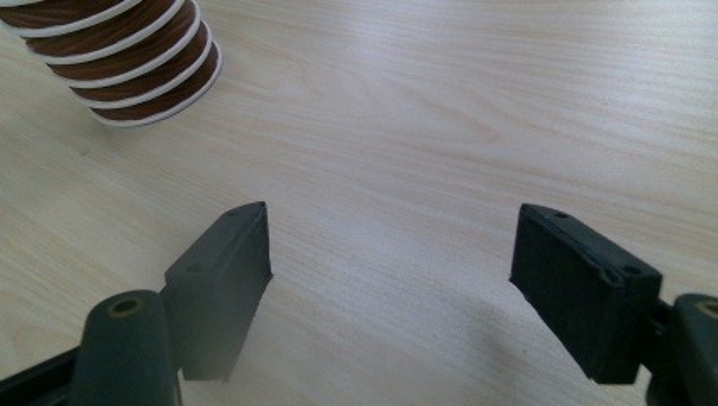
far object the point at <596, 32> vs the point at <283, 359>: The point at <596, 32>.
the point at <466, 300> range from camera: 132 millimeters.
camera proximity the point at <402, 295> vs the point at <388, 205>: The point at <402, 295>.
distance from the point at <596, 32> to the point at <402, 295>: 182 millimeters.
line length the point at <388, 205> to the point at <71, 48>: 165 millimeters.
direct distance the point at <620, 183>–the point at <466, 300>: 82 millimeters.
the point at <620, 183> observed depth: 148 millimeters.
